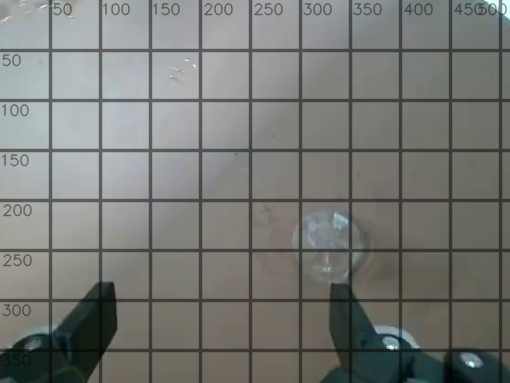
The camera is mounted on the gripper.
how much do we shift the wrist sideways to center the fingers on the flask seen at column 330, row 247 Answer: Right 11.7 cm.
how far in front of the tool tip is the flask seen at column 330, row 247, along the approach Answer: Roughly 30.0 cm.
